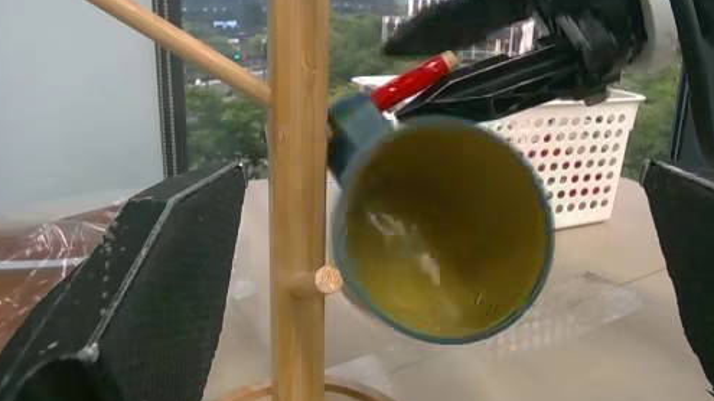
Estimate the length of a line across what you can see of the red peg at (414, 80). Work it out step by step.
Physical size ≈ 3.6 cm
Endpoints: (373, 103), (456, 59)
Size in the image = √((456 - 373)² + (103 - 59)²) = 94 px
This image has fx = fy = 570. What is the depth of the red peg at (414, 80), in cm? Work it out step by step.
Depth = focal length · physical size / size in the image = 570 · 3.6 / 94 = 21.8 cm
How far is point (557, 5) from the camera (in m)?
0.23
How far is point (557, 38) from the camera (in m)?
0.24
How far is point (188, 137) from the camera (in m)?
0.77
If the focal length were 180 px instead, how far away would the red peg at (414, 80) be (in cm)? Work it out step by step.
Depth = focal length · physical size / size in the image = 180 · 3.6 / 94 = 6.9 cm
